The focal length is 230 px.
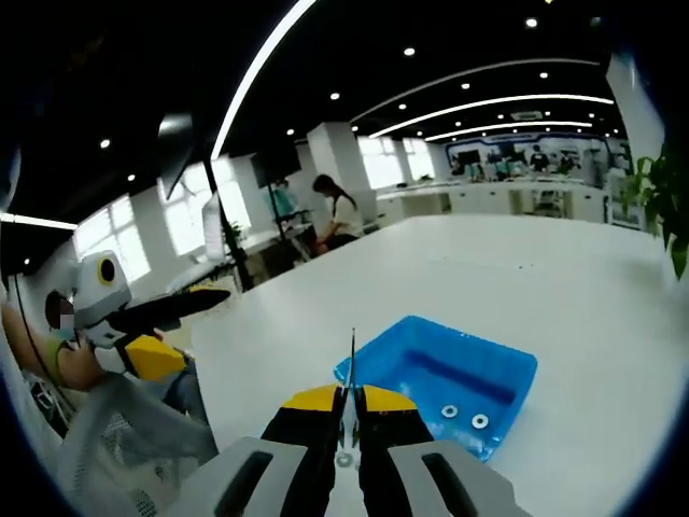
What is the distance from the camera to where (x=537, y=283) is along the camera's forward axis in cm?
31.7

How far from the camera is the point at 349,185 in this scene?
3.948 metres

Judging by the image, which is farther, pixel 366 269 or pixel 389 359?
pixel 366 269

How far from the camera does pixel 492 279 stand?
1.262ft

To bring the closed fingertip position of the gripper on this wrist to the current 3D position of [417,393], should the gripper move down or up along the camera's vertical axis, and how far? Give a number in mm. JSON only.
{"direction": "down", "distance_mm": 65}

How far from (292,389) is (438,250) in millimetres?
532

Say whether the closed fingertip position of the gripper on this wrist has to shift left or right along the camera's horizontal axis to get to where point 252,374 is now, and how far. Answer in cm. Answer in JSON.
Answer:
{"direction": "left", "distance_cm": 15.2}

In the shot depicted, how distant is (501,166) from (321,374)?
5691mm

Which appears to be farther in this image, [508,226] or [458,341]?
[508,226]

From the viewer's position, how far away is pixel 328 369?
0.288 m

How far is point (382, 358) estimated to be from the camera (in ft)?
0.813

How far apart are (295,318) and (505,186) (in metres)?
2.653

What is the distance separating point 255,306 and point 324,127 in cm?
398.2

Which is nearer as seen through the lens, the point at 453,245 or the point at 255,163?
the point at 453,245

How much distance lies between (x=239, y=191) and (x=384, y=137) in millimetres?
3907

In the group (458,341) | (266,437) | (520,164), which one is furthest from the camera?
(520,164)

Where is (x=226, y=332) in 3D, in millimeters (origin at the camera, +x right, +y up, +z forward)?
(-278, -129, 458)

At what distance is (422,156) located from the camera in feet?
18.121

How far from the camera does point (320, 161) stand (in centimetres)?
392.3

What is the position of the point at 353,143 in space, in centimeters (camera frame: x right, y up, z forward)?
(11.1, 255.7, 386.6)

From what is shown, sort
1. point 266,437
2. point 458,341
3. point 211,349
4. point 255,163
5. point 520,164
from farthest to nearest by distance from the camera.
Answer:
point 520,164
point 255,163
point 211,349
point 458,341
point 266,437

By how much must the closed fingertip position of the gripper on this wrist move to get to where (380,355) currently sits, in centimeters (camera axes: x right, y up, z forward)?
(3.3, -2.9, 12.1)

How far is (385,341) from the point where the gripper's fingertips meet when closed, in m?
0.131

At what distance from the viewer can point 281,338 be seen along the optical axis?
390 millimetres

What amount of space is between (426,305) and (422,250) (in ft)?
1.011

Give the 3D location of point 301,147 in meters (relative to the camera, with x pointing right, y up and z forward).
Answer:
(-1.008, 2.831, 4.345)

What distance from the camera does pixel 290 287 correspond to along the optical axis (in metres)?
0.638
